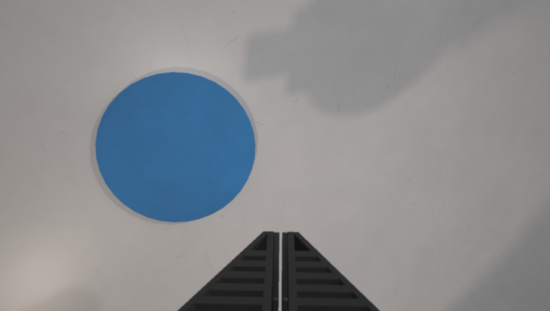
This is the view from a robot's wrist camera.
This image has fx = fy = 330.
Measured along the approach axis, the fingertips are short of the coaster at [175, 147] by 0.079 m.
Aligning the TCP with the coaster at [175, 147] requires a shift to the left.
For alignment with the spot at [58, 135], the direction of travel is left.
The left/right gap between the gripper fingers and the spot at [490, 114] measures 0.164 m to the right.
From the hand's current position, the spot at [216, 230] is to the left.
